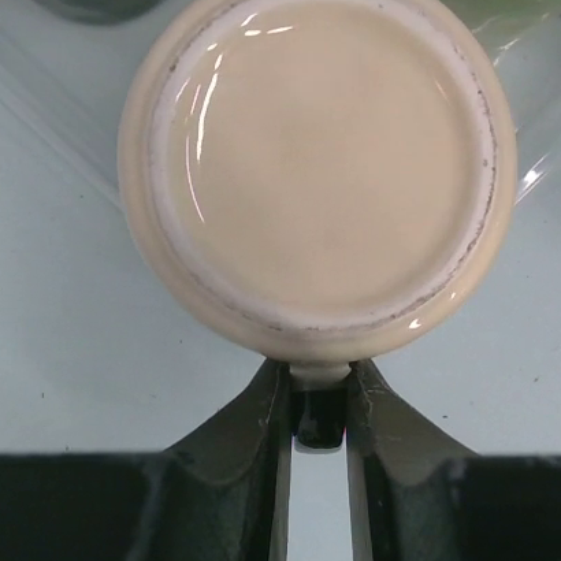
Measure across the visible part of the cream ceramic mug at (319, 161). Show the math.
Actual size: about 7.8 cm
Opposite edges: (176, 18), (460, 302)
Size in the image = sqrt((460 - 176)^2 + (302 - 18)^2) = 402 px
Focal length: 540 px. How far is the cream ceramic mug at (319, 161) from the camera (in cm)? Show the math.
Depth = focal length * actual size / size in the image = 540 * 7.8 / 402 = 10.5 cm
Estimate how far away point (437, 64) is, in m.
0.104
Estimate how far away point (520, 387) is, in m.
0.271
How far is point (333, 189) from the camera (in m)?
0.107
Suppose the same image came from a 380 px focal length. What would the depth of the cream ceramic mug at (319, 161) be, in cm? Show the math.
Depth = focal length * actual size / size in the image = 380 * 7.8 / 402 = 7.4 cm
